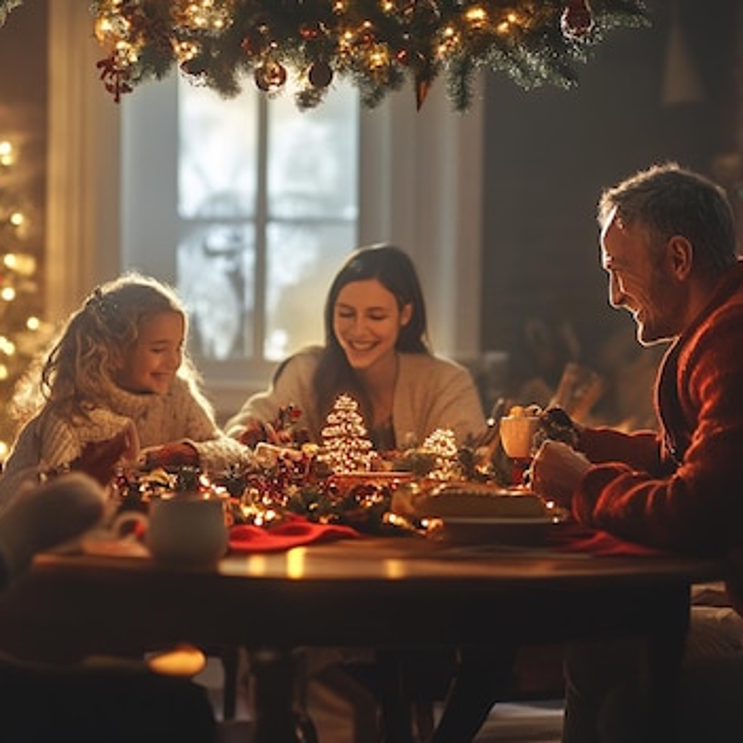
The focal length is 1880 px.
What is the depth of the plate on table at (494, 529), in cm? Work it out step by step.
Opposite edges: (432, 532), (552, 530)
Actual span ≈ 17.5 cm
Span in pixels = √((552 - 432)² + (532 - 530)²) = 120 px
Distance from the camera = focal length × actual span / span in pixels = 1880 × 17.5 / 120 = 274.2 cm
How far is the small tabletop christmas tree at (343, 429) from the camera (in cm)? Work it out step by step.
Opposite edges: (345, 394), (345, 473)
Actual span ≈ 15.2 cm
Span in pixels = 473 - 394 = 79 px
Distance from the camera = focal length × actual span / span in pixels = 1880 × 15.2 / 79 = 361.7 cm
